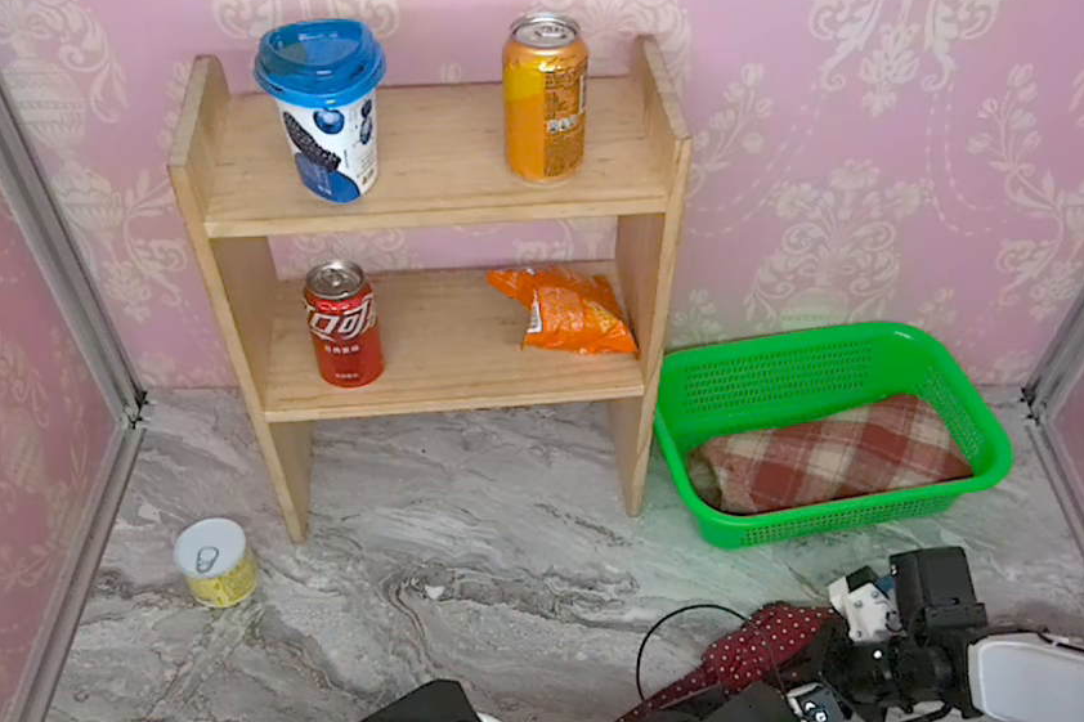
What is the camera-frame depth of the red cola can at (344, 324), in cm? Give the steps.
Actual size ≈ 12.1 cm
Opposite edges: (332, 261), (355, 386)
Size in pixels = √((355 - 332)² + (386 - 261)²) = 127 px
Focal length ≈ 960 px
Depth = focal length × actual size / size in pixels = 960 × 12.1 / 127 = 91.5 cm
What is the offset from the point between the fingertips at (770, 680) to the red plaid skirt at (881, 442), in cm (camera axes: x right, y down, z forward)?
15.5, -24.1, 12.6
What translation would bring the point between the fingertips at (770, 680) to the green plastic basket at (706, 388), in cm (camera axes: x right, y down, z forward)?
-2.4, -31.2, 22.5
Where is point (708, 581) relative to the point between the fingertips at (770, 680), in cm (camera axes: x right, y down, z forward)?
-4.3, -8.8, 10.3
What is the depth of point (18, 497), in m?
1.03
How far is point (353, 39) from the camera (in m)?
0.71
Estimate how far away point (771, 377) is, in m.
1.18
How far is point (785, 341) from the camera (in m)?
1.17
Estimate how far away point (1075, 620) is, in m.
1.02
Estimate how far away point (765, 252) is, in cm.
110.2
